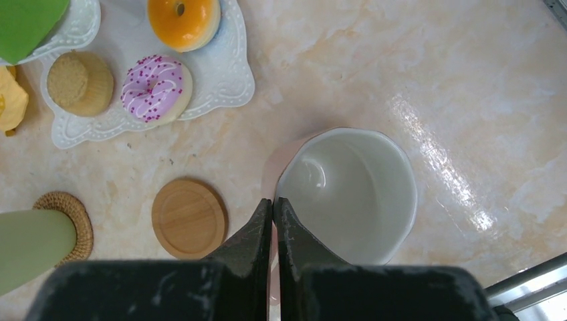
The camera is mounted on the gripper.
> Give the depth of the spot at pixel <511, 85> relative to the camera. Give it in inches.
Roughly 8.9 inches
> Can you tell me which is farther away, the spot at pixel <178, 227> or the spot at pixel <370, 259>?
The spot at pixel <178, 227>
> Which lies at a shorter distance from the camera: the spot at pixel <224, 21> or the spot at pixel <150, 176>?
The spot at pixel <224, 21>
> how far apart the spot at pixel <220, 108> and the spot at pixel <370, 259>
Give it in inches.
Roughly 7.9 inches
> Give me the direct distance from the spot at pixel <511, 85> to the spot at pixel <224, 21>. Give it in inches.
Roughly 9.8 inches
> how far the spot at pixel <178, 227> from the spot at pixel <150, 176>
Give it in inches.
Roughly 2.5 inches
